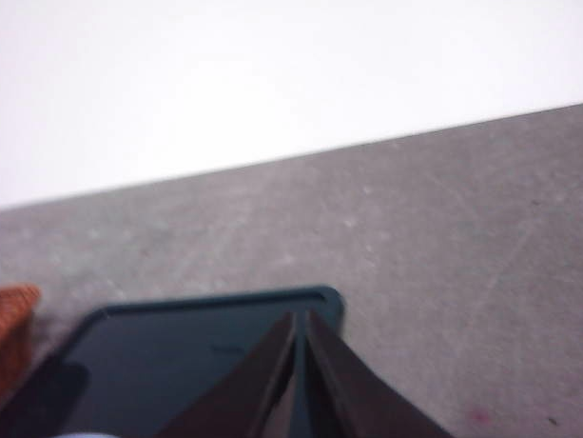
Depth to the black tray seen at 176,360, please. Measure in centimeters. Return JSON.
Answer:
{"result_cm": 34.6}
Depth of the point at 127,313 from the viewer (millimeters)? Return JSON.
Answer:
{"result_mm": 429}
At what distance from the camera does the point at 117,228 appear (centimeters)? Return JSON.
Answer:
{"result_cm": 66.1}
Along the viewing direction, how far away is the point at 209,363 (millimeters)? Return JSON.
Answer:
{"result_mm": 332}
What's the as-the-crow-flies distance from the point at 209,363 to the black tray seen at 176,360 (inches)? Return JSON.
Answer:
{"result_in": 1.3}
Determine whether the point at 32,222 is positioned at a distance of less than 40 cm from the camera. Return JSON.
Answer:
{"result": false}
